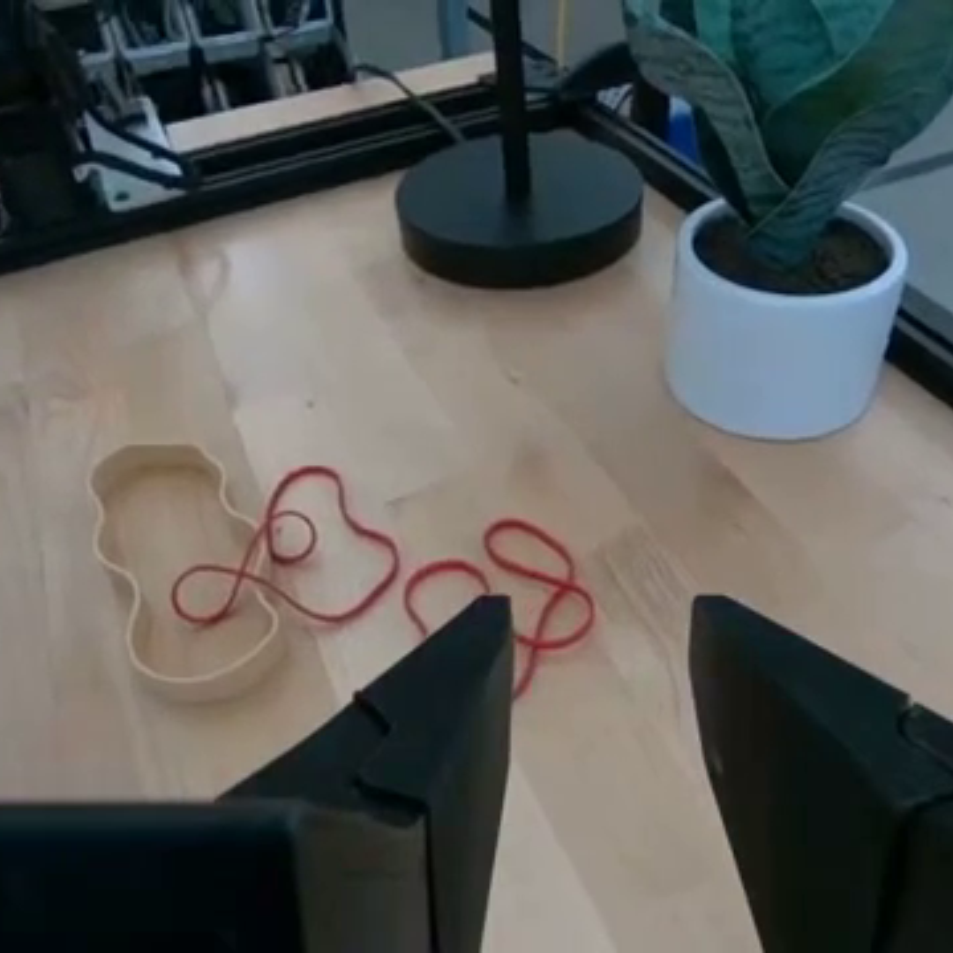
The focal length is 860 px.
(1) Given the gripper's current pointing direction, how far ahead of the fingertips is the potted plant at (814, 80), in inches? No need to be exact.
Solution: 9
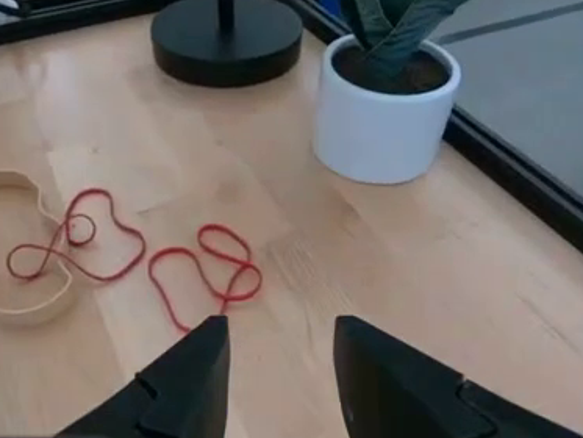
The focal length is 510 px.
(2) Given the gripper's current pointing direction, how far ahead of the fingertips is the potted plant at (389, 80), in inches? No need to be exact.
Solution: 11
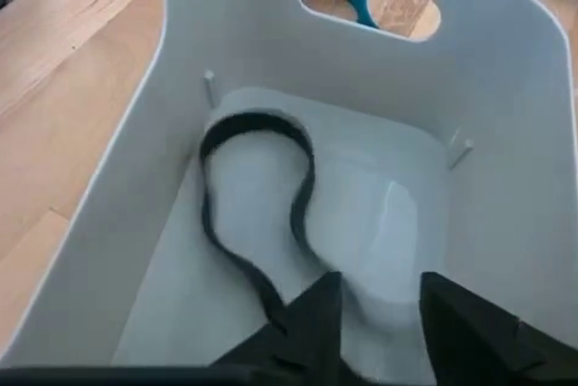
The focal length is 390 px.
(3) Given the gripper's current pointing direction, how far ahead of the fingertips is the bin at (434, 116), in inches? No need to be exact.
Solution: 4
